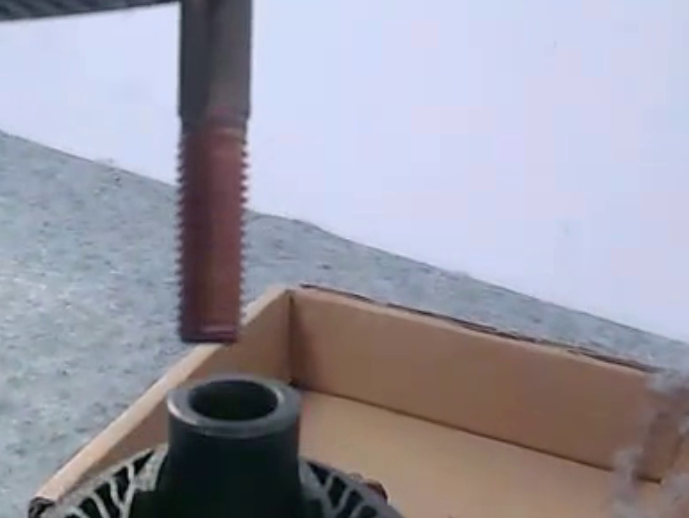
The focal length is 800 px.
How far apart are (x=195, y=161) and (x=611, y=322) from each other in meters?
0.419

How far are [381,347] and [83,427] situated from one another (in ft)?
0.394

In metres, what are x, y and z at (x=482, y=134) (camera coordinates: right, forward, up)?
(0.078, 0.470, 0.070)

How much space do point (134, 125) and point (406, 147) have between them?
8.15 inches

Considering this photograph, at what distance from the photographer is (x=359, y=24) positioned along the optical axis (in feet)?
1.572

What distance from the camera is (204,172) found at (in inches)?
3.78

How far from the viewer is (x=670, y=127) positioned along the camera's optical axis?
0.430 meters

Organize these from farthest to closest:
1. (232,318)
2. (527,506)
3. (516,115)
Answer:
(516,115), (527,506), (232,318)

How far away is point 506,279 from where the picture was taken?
0.494 m

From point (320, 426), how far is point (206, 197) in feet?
0.762

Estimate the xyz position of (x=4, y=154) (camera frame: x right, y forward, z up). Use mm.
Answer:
(-253, 589, 78)

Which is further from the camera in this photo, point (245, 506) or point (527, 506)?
point (527, 506)

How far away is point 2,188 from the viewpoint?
0.524m

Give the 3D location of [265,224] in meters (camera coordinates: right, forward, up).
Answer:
(-0.053, 0.535, 0.023)

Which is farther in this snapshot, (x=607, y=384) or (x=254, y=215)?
(x=254, y=215)

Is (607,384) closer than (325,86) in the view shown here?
Yes

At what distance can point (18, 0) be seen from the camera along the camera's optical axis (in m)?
0.100

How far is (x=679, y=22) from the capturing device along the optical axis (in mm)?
413

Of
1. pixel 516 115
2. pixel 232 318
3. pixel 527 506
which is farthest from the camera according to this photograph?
pixel 516 115

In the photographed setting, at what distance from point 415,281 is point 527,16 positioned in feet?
0.512

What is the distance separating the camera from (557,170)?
1.506 ft

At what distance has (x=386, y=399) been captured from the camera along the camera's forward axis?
0.334 metres

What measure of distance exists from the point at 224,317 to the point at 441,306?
1.197 feet
